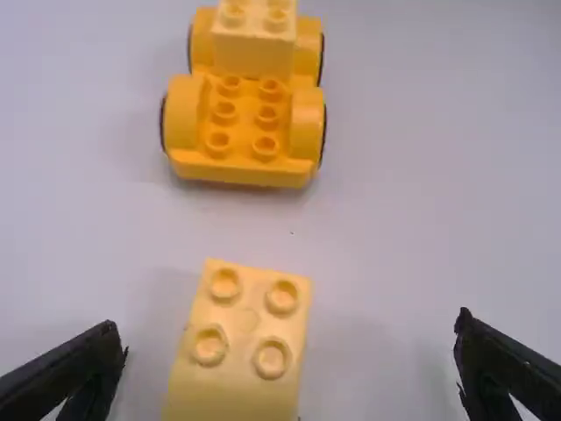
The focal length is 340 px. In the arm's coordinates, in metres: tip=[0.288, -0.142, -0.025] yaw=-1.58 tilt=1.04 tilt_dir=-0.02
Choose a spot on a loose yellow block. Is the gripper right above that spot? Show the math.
Loose yellow block: at (244, 337)
Going straight down, the gripper lands at: (289, 338)
Error right in the picture: about -0.012 m
Error up in the picture: about -0.001 m
Picture right, in the arm's axes = (cos(yaw), sin(yaw)) = (cos(-1.58), sin(-1.58)) = (-0.009, -1.000)
Picture up, in the arm's axes = (-sin(yaw), cos(yaw)) = (1.000, -0.009)
Move = error right * picture right + error up * picture up = -0.012 * (-0.009, -1.000) + (-0.001) * (1.000, -0.009) = (-0.001, 0.012) m
Target = tip + move = (0.288, -0.142) + (-0.001, 0.012) = (0.287, -0.130) m
Distance to move = sqrt((-0.001)^2 + 0.012^2) = 0.012 m
Lined up (within 0.02 m)? 0.012 < 0.02, so yes
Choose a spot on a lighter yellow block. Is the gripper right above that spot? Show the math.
Lighter yellow block: at (252, 54)
Going straight down, the gripper lands at: (289, 338)
Error right in the picture: about -0.014 m
Error up in the picture: about 0.102 m
Picture right, in the arm's axes = (cos(yaw), sin(yaw)) = (cos(-1.58), sin(-1.58)) = (-0.009, -1.000)
Picture up, in the arm's axes = (-sin(yaw), cos(yaw)) = (1.000, -0.009)
Move = error right * picture right + error up * picture up = -0.014 * (-0.009, -1.000) + 0.102 * (1.000, -0.009) = (0.102, 0.013) m
Target = tip + move = (0.288, -0.142) + (0.102, 0.013) = (0.390, -0.129) m
Distance to move = sqrt(0.102^2 + 0.013^2) = 0.103 m
Lined up (within 0.02 m)? 0.103 >= 0.02, so no
